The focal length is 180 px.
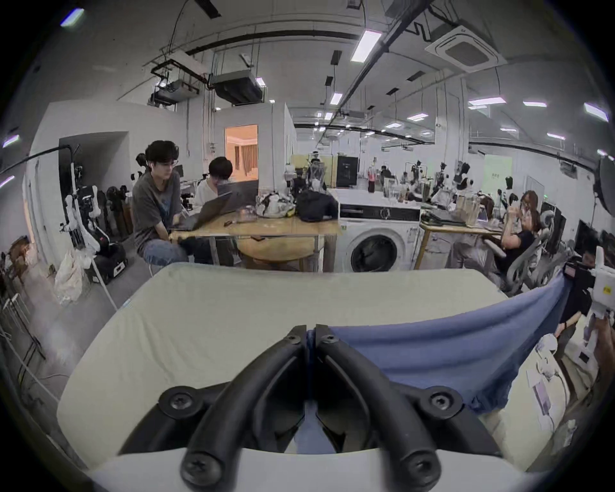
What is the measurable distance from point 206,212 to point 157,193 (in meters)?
0.465

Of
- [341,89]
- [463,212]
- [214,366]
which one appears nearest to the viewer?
[214,366]

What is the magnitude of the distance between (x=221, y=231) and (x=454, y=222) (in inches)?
63.25

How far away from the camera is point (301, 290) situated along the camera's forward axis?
77.0 centimetres

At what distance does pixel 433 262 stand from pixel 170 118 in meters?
6.834

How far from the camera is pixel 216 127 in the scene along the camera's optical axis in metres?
4.508

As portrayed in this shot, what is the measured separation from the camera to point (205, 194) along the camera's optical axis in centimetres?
130.2

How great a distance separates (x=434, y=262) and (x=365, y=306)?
209.1cm

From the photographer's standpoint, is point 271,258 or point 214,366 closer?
point 214,366

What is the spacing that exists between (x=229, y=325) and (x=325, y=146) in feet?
25.052

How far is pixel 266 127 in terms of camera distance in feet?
15.601

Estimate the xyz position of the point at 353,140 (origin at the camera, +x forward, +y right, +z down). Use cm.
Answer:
(664.6, 192.2, -441.1)

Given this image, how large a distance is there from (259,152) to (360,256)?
5.224 metres

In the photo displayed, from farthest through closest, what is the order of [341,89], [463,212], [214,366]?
1. [341,89]
2. [463,212]
3. [214,366]

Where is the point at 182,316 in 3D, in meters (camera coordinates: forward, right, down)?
(0.553, -0.473, 0.264)

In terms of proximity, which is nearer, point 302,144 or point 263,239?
point 263,239

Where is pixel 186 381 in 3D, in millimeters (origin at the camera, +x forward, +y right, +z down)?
(336, -331, 369)

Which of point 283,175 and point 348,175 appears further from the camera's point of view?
point 348,175

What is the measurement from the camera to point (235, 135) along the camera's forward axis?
194.78 inches

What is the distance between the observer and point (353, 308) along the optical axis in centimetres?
66.6

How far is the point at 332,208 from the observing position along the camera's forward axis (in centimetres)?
107.0

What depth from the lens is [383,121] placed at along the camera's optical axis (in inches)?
250.79

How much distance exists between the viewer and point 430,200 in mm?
4260
